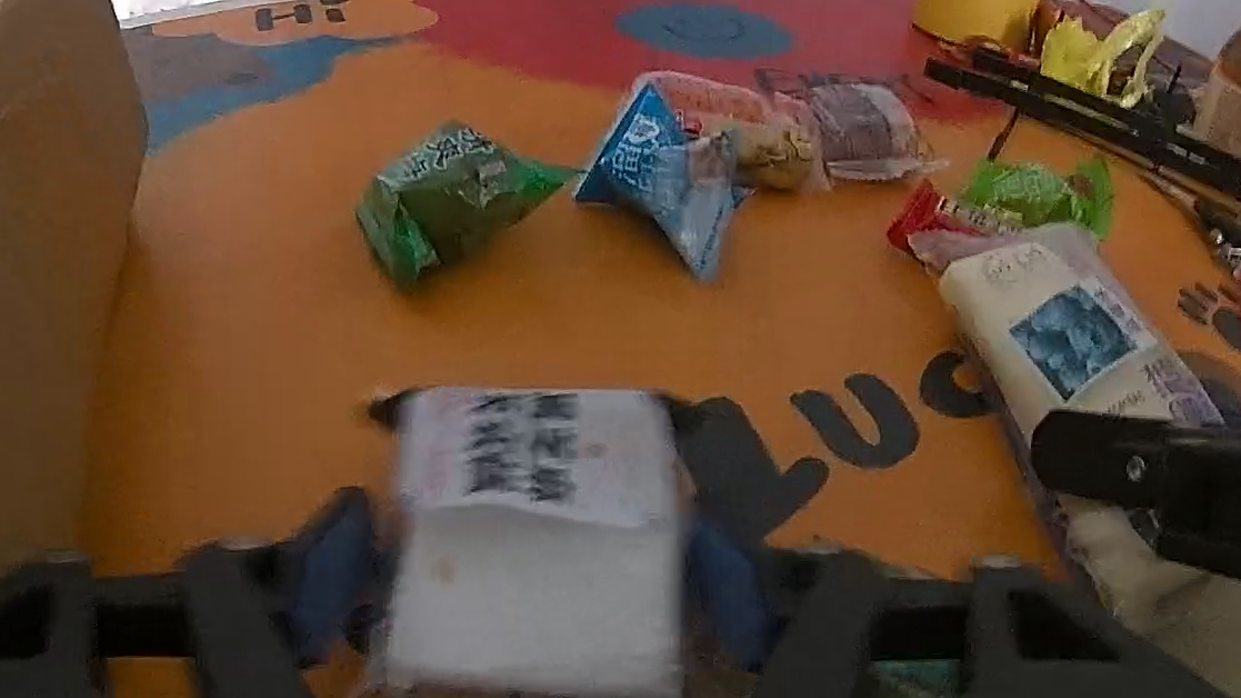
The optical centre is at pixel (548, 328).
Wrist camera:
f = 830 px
**Where in 3D space is the white cake pack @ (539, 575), relative to the camera? Use the camera axes x forward, y left, z up and give the answer in cm.**
(12.7, -0.2, -4.1)

